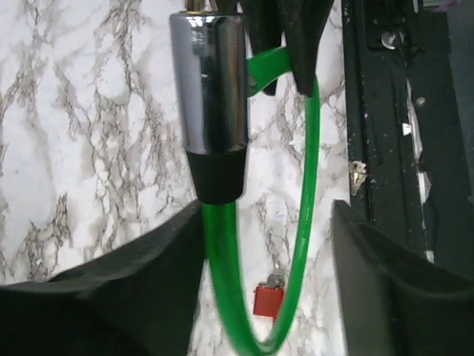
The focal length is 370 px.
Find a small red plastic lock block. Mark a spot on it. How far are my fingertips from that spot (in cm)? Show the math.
Where the fingertips would meet: pixel (271, 210), depth ≈ 14.9 cm
Small red plastic lock block: pixel (267, 303), depth ≈ 42.5 cm
Ahead = object depth - fingertip depth = 42.5 - 14.9 = 27.6 cm
Right of the fingertips ≈ -1.7 cm
Down from the fingertips ≈ 14.2 cm
Distance = sqrt(ahead^2 + right^2 + down^2) = sqrt(27.6^2 + (-1.7)^2 + 14.2^2) = 31.1 cm
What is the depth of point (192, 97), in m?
0.101
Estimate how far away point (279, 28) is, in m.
0.161
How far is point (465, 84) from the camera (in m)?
0.497
